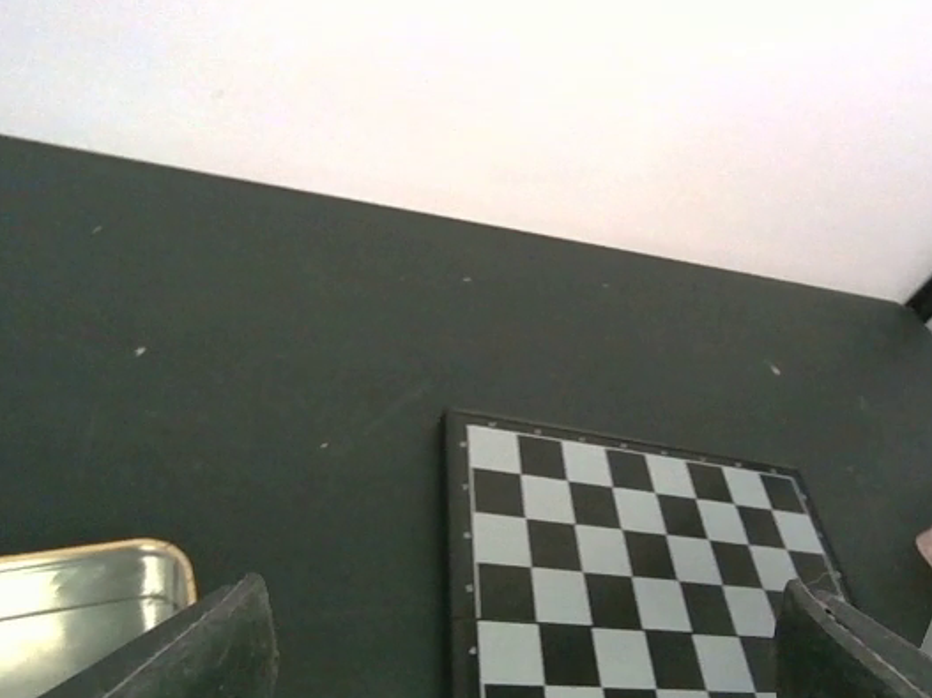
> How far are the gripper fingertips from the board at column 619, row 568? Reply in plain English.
My estimate: 32 centimeters.
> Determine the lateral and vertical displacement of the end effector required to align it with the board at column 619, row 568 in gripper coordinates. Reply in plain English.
Move 5 centimeters right and 20 centimeters down.
